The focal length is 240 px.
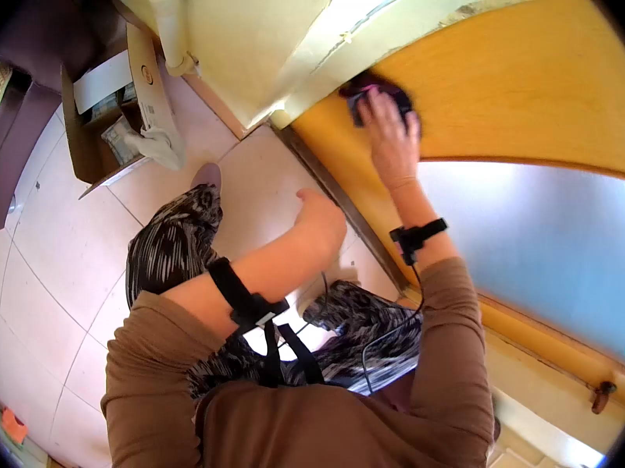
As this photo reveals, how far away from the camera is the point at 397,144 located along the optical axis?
1.084 ft

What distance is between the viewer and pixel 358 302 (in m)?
0.68

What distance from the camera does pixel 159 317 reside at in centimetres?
16.5

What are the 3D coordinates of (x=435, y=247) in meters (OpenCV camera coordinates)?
(0.184, 0.021, 0.328)

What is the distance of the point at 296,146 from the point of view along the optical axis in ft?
2.26

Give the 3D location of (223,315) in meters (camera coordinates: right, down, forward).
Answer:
(-0.079, 0.072, 0.195)

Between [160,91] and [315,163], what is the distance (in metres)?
0.49

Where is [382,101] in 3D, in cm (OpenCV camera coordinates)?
(10.1, -18.9, 29.6)

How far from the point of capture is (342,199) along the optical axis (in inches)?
29.81

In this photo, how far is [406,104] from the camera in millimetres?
282

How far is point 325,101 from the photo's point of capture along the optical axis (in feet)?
1.32

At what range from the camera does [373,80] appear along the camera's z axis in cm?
27.9

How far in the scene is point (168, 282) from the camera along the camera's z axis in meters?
0.20
